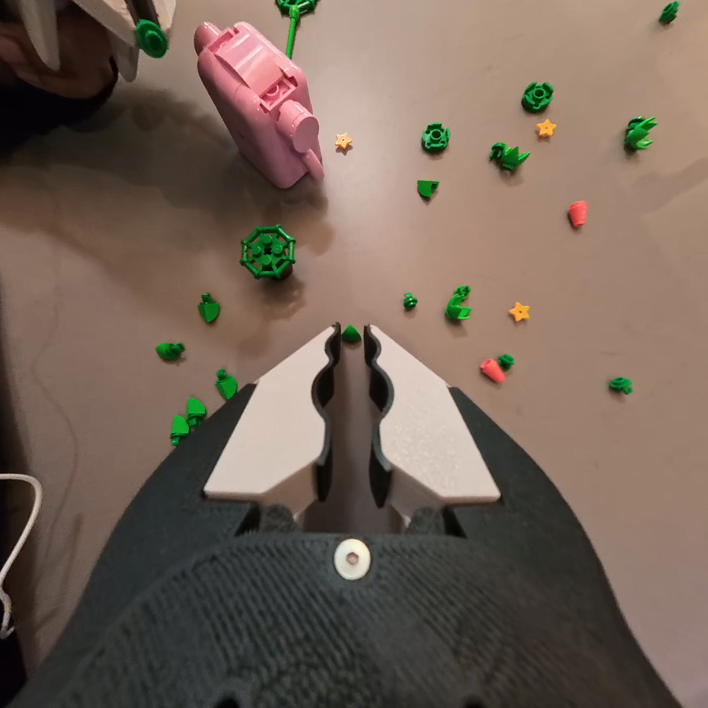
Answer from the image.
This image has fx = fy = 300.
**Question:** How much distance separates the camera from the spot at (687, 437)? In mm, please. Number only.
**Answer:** 144

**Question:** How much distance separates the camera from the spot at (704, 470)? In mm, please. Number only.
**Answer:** 141

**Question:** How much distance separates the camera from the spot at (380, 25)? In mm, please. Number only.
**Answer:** 188

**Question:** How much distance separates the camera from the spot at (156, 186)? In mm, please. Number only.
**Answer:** 182

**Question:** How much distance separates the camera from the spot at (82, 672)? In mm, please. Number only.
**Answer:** 39

